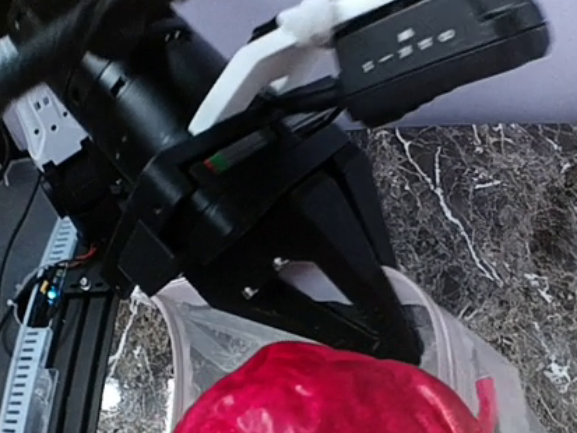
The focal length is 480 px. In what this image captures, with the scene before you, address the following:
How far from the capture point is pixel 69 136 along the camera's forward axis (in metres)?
0.453

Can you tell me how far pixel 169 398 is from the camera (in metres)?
0.431

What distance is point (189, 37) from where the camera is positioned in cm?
15.6

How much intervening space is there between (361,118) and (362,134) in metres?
0.569

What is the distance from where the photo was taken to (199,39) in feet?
0.522

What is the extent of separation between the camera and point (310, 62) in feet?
0.410

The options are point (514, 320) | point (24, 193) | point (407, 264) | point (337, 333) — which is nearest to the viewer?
point (337, 333)

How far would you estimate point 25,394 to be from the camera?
1.447ft

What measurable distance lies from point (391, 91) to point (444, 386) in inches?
2.65

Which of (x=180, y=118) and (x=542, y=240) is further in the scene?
(x=542, y=240)

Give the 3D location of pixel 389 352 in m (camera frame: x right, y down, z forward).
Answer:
(0.035, 0.047, 0.159)

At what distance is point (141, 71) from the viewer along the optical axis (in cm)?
14.7

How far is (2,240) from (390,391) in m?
0.678

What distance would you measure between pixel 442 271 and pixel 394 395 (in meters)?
0.444

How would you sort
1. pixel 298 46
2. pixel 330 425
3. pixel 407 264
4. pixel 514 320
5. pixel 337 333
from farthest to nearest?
pixel 407 264
pixel 514 320
pixel 337 333
pixel 298 46
pixel 330 425

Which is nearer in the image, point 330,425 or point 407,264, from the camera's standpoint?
point 330,425

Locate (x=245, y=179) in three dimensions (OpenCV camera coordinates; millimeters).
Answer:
(-11, -10, 125)

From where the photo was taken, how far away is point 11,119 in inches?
27.44

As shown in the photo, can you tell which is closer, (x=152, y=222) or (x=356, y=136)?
(x=152, y=222)

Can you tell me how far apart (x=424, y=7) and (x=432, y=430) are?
88 mm

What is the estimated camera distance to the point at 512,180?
0.585m

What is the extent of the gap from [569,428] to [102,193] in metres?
0.536

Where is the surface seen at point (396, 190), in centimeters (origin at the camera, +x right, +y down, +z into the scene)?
(13.5, -3.3, 59.1)
